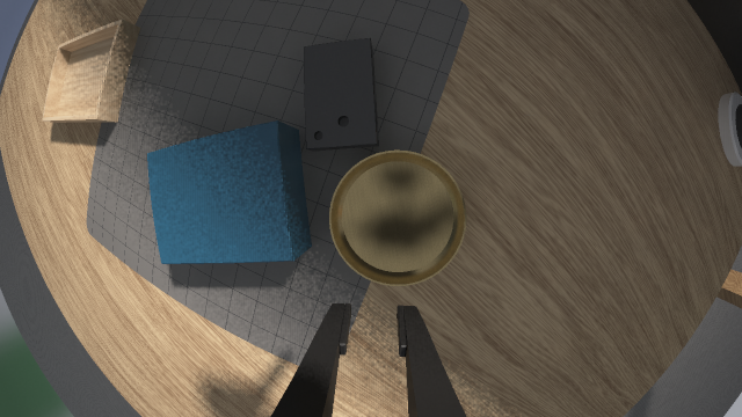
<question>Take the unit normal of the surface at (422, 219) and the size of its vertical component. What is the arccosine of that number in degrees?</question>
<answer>0</answer>
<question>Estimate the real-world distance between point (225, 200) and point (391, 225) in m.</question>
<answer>0.11</answer>
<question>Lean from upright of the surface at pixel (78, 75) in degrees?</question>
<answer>90</answer>
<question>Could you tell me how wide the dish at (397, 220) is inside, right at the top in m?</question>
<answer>0.09</answer>
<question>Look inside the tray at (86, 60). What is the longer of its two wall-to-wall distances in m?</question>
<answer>0.17</answer>
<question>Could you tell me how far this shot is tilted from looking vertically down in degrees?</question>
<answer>8</answer>
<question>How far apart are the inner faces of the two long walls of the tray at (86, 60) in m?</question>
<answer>0.10</answer>
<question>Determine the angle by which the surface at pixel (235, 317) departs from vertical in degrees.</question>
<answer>90</answer>
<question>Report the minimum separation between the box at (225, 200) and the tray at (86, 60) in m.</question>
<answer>0.11</answer>
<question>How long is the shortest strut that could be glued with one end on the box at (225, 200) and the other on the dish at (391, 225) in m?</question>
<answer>0.02</answer>
